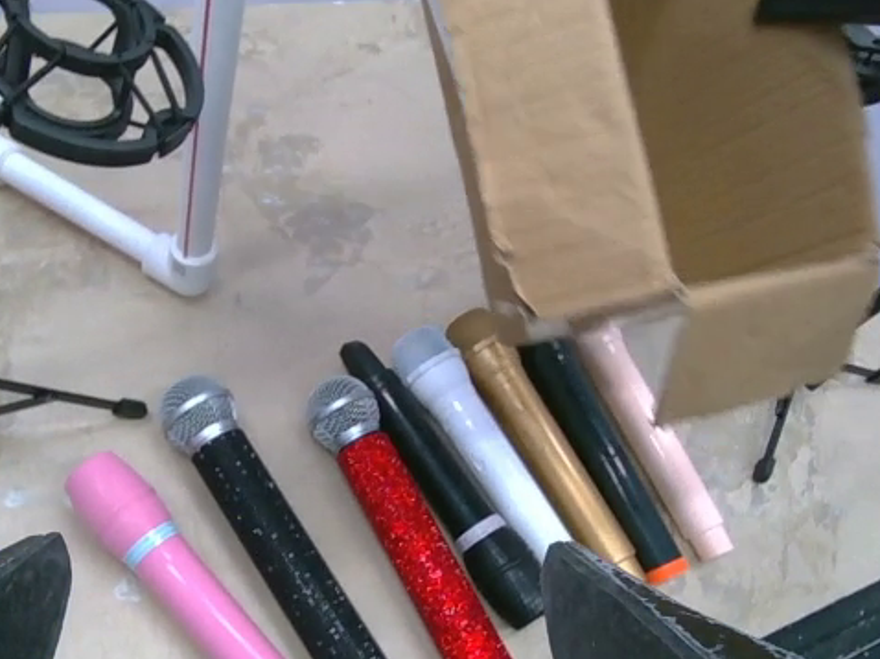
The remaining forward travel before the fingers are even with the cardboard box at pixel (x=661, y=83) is 35.4cm.
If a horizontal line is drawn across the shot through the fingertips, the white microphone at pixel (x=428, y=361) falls above it.
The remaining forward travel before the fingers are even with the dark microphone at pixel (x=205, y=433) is 25.2cm.
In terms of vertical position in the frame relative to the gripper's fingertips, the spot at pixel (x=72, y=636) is further down.
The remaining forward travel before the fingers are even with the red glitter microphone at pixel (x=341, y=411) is 28.2cm.
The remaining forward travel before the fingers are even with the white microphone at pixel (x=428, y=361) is 33.3cm.
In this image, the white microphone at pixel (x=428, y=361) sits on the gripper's right.
